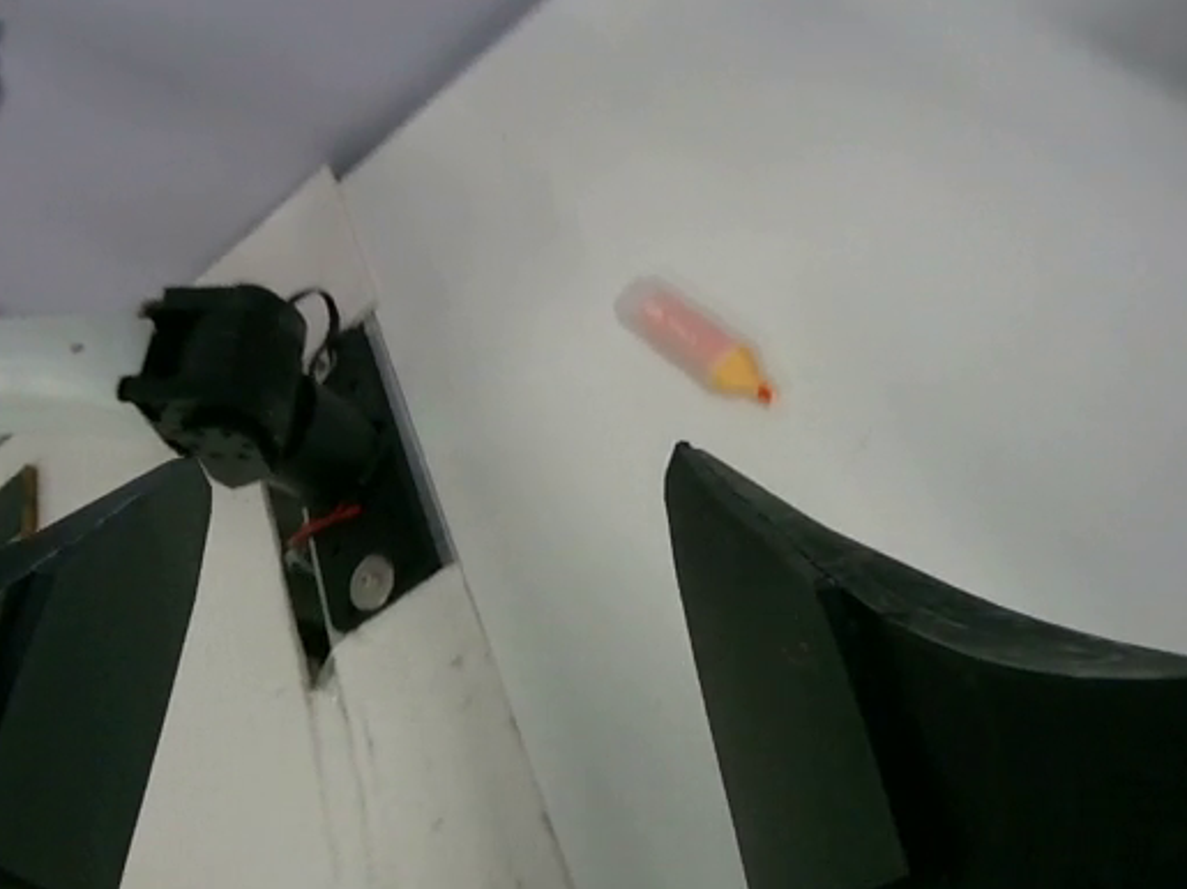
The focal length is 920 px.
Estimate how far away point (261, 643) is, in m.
0.504
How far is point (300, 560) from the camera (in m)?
0.519
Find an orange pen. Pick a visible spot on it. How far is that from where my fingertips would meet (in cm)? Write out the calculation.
Where the fingertips would meet: pixel (435, 472), depth ≈ 14.9 cm
Orange pen: pixel (655, 312), depth ≈ 44.2 cm
Ahead = object depth - fingertip depth = 44.2 - 14.9 = 29.3 cm
Right of the fingertips ≈ 9.6 cm
Down from the fingertips ≈ -4.0 cm
Total distance = sqrt(ahead^2 + right^2 + down^2) = sqrt(29.3^2 + 9.6^2 + (-4.0)^2) = 31.1 cm
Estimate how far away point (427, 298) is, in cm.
55.7
